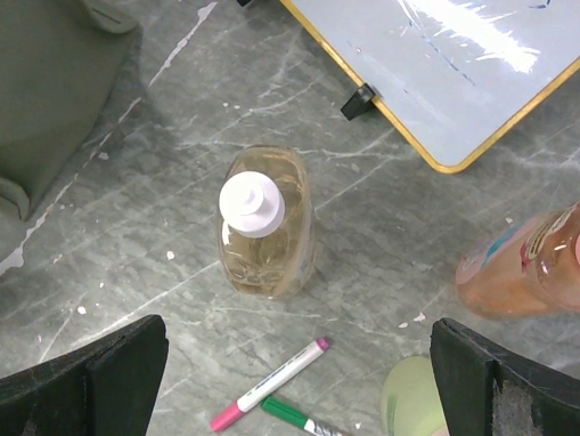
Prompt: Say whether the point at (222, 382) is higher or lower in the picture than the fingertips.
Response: lower

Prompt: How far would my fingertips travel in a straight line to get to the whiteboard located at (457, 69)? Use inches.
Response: 11.0

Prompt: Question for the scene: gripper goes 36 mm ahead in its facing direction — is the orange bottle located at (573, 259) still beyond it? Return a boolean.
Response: true

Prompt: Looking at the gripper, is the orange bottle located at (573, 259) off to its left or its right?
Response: right

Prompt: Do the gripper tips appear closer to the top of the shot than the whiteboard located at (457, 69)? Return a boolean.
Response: false

